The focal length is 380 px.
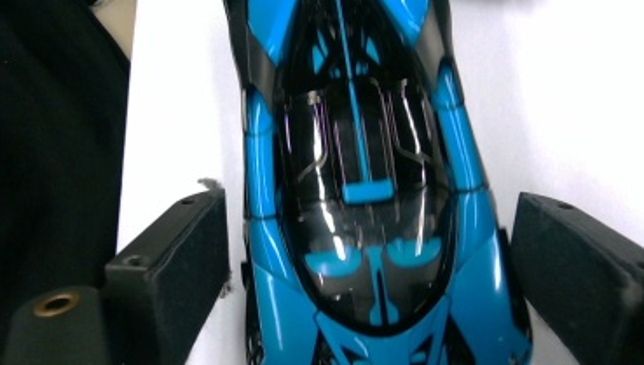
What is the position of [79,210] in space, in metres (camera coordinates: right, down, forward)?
(-0.131, 0.015, 0.207)

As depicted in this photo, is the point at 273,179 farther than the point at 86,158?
No

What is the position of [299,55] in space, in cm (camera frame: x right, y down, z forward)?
(-0.5, -3.0, 9.0)

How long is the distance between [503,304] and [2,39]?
280 millimetres

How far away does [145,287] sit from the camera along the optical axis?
63mm

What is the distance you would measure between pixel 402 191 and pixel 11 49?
247 millimetres

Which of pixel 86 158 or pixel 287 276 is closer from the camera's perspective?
pixel 287 276

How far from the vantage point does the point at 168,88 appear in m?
0.140

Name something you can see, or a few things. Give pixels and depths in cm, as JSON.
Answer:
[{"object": "car", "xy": [355, 79], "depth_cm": 8.7}]

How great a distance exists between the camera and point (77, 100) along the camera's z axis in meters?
0.222

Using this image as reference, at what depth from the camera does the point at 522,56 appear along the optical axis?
13.2 cm

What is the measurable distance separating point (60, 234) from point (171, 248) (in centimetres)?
17.2

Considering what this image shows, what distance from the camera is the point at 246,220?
8.6 centimetres

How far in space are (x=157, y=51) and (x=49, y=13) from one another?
15.4cm

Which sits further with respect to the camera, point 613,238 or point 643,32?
point 643,32

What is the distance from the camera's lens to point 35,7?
0.239m

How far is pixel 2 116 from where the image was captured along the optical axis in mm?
203

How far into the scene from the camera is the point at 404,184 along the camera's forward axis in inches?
3.28
